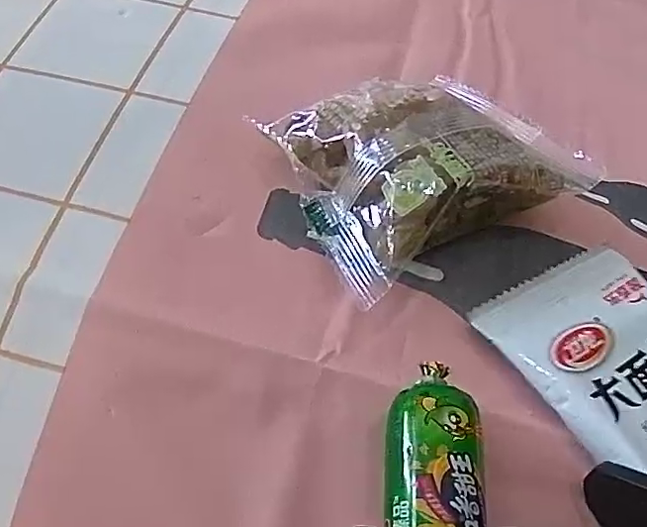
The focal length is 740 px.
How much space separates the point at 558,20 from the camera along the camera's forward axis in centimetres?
29.1

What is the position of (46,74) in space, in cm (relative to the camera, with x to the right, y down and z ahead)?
(-9.3, -6.4, 22.8)

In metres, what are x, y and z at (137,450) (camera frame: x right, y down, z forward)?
(-0.045, 0.042, 0.166)

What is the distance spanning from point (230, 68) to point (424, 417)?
0.460 ft

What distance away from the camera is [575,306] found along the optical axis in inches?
7.95

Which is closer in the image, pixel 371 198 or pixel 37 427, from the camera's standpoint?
pixel 37 427

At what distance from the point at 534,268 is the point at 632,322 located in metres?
0.033

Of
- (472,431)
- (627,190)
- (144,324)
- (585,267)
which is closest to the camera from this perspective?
(472,431)

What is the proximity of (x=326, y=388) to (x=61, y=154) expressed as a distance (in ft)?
0.350

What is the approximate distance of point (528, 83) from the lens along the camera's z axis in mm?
264

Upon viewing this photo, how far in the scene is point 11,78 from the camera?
8.88 inches

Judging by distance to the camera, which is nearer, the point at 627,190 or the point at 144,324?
the point at 144,324

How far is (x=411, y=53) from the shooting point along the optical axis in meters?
0.260

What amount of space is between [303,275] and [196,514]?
0.071 metres

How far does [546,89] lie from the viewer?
0.264 meters

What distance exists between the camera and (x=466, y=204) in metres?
0.199

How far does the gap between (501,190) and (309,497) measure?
0.320 feet

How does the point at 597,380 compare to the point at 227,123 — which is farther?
the point at 227,123

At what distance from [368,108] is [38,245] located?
0.098 meters

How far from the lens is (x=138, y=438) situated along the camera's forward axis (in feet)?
0.549

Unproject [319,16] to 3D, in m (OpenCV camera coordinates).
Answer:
(-0.004, -0.091, 0.263)

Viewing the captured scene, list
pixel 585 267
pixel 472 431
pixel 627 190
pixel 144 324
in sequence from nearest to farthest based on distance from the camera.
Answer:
pixel 472 431 < pixel 144 324 < pixel 585 267 < pixel 627 190

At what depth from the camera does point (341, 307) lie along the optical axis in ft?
0.642
